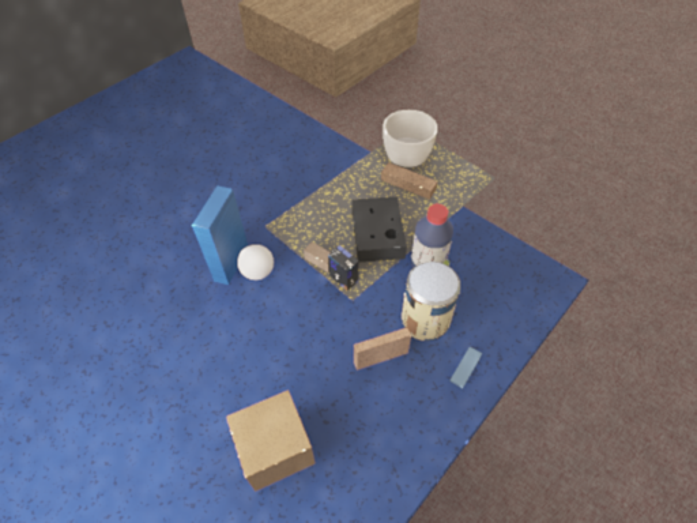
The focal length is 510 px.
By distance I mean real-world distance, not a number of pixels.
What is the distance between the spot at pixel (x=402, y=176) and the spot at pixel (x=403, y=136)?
Approx. 5.2 in.
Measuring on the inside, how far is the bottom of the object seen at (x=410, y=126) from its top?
Approx. 2.3 in.
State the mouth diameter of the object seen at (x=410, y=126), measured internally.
Approx. 3.8 in.
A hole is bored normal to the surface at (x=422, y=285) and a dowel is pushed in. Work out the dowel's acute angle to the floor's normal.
Approx. 0°.
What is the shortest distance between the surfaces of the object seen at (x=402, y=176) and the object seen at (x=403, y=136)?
Approx. 0.7 in.
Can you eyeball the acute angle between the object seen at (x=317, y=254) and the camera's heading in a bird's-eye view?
Approx. 54°.
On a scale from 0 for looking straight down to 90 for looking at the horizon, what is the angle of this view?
Approx. 37°.
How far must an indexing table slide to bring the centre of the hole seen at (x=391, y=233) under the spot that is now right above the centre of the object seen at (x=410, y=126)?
Approx. 9.6 in.
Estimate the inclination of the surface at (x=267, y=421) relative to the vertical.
Approx. 90°.
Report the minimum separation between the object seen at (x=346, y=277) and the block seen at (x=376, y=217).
Approx. 1.1 in.
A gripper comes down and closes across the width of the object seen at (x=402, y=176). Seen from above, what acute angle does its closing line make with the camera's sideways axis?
Approx. 58°.
